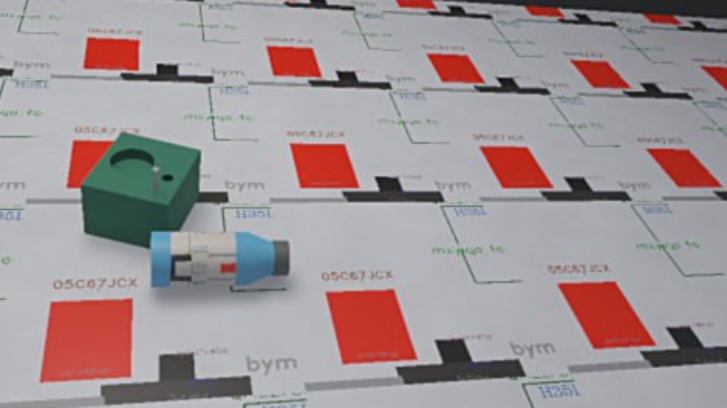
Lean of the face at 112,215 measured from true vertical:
0 deg
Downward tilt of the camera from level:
38 deg
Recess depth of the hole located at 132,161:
12mm
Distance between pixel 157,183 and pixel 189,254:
69mm
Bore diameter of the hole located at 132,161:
38mm
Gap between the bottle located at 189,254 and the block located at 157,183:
8mm
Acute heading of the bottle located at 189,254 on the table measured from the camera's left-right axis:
12 deg
